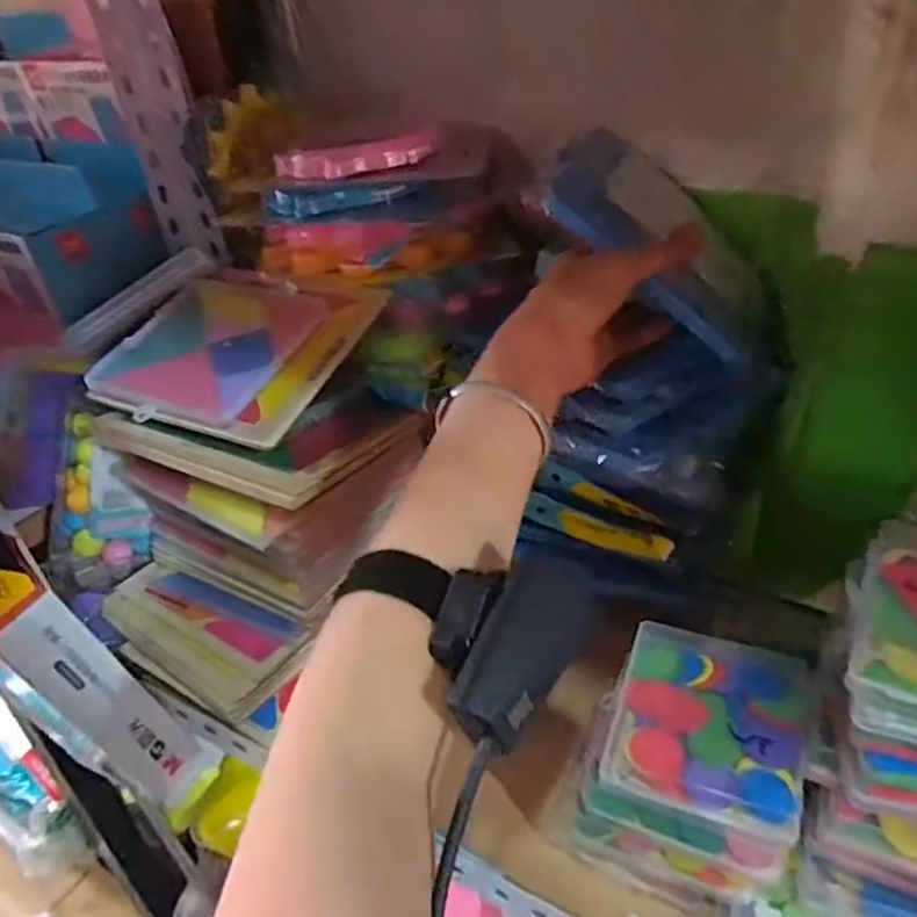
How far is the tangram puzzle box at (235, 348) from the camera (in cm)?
47.0
